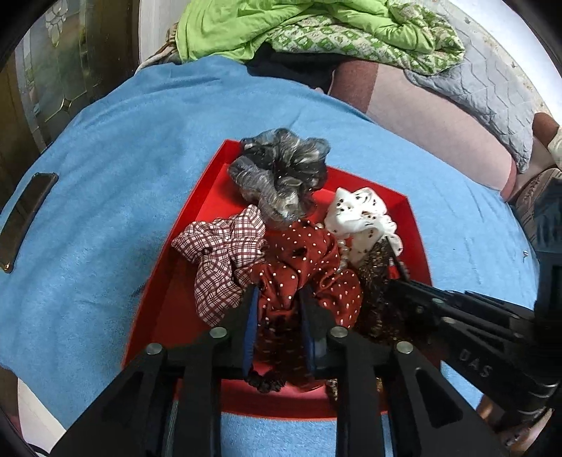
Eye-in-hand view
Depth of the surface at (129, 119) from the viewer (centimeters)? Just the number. 25.8
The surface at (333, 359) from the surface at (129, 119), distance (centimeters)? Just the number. 41.0
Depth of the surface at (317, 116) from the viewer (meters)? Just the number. 0.378
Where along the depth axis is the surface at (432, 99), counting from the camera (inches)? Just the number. 15.5
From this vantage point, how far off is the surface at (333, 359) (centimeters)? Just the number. 6.7
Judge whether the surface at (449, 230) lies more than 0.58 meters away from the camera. no
